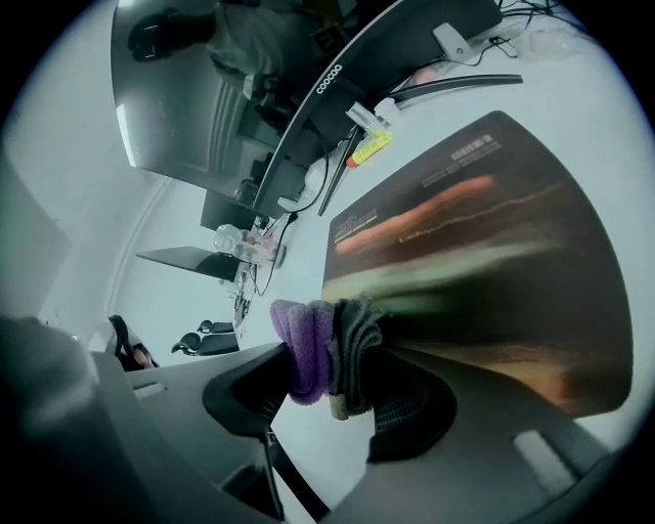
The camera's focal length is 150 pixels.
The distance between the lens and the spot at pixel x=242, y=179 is 270mm.
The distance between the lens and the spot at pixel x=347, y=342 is 86mm.
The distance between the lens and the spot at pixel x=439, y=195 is 98mm.
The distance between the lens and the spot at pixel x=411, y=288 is 101mm.
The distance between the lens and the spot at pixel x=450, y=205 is 90mm.
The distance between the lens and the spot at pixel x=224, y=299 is 2495mm.
